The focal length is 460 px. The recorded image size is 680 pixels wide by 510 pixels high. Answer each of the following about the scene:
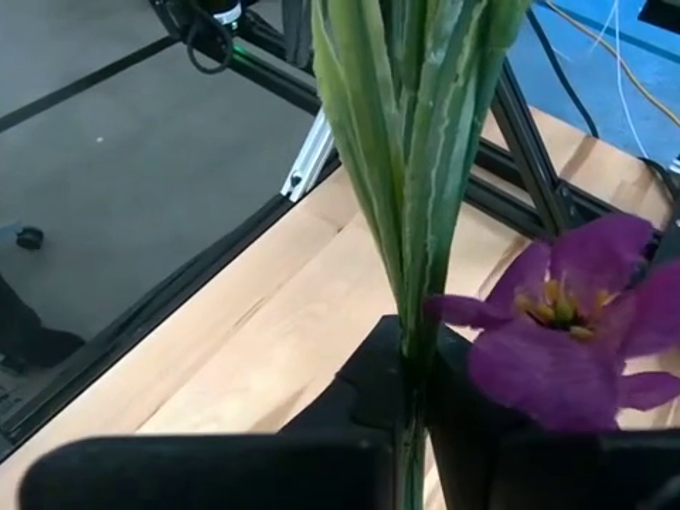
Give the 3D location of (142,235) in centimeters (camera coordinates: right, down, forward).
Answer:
(-60.4, -5.9, 145.8)

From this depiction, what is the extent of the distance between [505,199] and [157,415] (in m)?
0.345

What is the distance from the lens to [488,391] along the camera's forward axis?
0.066 m

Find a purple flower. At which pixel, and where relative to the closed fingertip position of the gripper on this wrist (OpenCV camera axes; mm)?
(577, 319), offset (22, -8, -32)

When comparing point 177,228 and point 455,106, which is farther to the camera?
point 177,228

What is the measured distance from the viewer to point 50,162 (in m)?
1.620

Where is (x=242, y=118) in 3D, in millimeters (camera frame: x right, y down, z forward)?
(-363, -518, 1768)

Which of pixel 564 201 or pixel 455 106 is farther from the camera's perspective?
pixel 564 201

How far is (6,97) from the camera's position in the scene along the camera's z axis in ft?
5.918

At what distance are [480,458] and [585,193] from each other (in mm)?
437

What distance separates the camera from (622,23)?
2053 mm

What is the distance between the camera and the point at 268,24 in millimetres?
576

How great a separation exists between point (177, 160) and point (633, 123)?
5.744ft

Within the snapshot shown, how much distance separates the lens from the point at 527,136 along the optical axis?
1.193ft

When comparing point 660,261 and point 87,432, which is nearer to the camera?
point 87,432

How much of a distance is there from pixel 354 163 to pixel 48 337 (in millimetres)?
1364

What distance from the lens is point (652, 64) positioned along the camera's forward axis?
196.9cm

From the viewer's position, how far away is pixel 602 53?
202.6 centimetres
